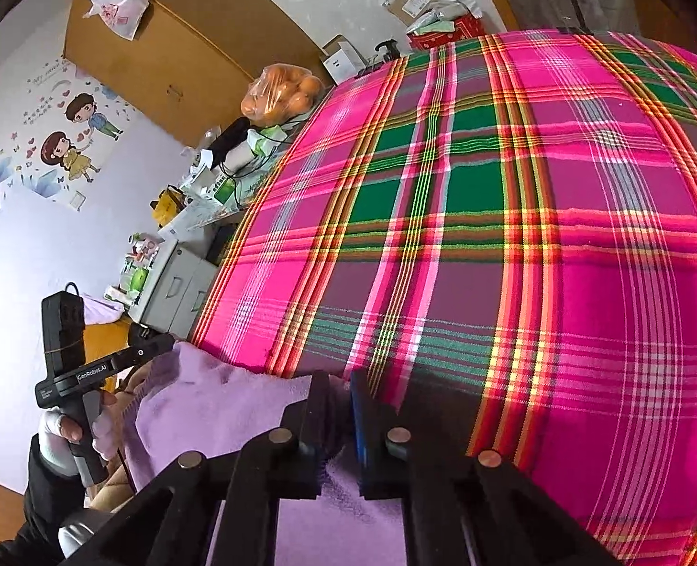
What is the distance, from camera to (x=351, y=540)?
88mm

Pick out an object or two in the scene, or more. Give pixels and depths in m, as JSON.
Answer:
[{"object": "purple garment", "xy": [208, 404], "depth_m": 0.180}, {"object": "grey cabinet", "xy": [174, 285], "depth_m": 1.127}]

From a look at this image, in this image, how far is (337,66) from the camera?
3.927 feet

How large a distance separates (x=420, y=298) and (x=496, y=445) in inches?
3.18

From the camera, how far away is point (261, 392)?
0.154m

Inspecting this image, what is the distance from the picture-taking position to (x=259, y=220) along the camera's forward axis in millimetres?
302

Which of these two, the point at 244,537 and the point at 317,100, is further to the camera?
the point at 317,100

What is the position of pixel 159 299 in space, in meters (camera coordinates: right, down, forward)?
(-0.814, 0.058, 1.075)

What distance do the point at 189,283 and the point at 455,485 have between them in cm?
134.9

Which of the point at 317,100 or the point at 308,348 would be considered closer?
the point at 308,348

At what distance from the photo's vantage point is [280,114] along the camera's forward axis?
0.858m

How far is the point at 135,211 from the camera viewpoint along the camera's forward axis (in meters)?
1.306

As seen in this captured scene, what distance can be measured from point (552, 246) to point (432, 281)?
2.57 inches

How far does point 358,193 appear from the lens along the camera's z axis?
220 mm

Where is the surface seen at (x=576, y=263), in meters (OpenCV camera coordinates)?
(0.104, -0.011, 0.104)

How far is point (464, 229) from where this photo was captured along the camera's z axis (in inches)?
5.87

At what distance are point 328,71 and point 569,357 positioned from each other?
5.439ft

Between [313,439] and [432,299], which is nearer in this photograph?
[313,439]
